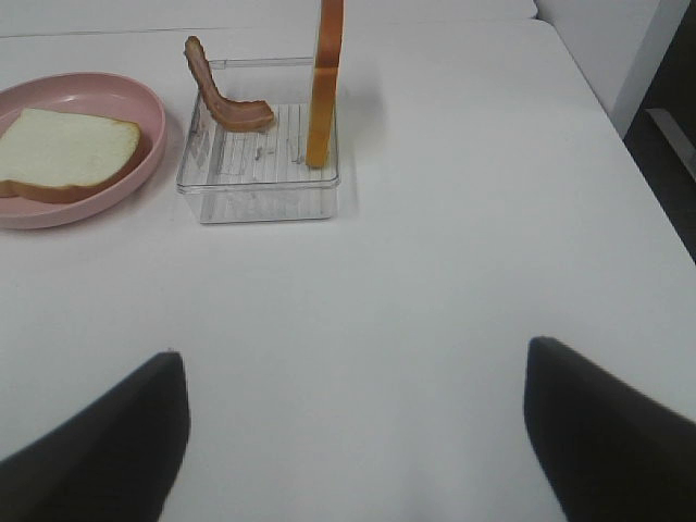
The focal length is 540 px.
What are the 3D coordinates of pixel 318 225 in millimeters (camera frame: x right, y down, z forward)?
(-26, -14, 470)

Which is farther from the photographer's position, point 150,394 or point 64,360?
point 64,360

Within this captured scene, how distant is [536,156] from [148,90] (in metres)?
0.388

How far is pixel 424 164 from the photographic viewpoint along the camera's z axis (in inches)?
20.45

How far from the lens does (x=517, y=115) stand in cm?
56.6

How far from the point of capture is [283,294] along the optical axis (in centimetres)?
42.4

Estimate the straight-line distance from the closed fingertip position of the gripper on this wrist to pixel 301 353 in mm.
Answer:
276

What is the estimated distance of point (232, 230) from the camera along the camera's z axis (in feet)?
1.538

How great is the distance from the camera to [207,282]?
0.433m

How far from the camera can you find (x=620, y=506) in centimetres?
8.5

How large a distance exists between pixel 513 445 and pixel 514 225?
19.1 cm

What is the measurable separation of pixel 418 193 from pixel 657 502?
1.406 feet

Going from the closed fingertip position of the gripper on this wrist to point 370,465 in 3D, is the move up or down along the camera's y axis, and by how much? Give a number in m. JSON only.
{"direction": "down", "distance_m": 0.108}

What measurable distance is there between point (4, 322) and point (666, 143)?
176.5cm

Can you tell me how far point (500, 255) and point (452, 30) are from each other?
13.99 inches

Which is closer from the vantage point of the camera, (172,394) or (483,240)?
(172,394)

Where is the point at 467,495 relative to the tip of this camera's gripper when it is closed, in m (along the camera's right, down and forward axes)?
(0.071, 0.120, 0.206)

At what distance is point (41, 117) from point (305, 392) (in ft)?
1.254

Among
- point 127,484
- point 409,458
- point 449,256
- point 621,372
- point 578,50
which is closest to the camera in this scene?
point 127,484

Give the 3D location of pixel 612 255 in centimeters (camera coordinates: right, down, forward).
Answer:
(21.5, 1.1, 44.6)

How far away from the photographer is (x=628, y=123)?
590 millimetres

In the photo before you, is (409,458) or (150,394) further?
(409,458)

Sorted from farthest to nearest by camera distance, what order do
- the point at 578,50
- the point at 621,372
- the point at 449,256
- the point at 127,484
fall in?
the point at 578,50, the point at 449,256, the point at 621,372, the point at 127,484

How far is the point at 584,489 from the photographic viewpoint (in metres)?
0.096

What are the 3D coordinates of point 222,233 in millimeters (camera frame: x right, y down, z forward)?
(-108, -7, 466)

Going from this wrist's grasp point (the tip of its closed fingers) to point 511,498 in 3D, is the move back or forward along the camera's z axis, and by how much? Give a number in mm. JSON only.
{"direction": "forward", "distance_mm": 205}

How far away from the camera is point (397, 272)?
43.6 centimetres
